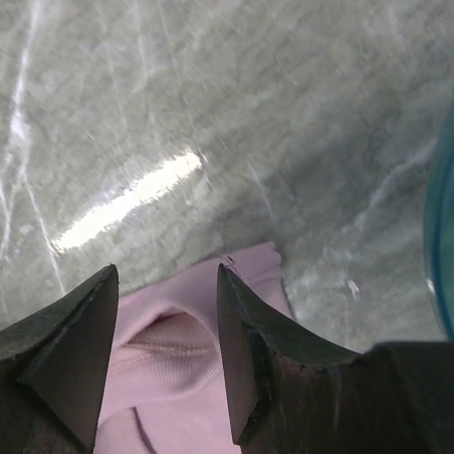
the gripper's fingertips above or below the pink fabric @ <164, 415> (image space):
above
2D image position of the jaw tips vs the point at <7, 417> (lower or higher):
higher
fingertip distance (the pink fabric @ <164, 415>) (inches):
4.8
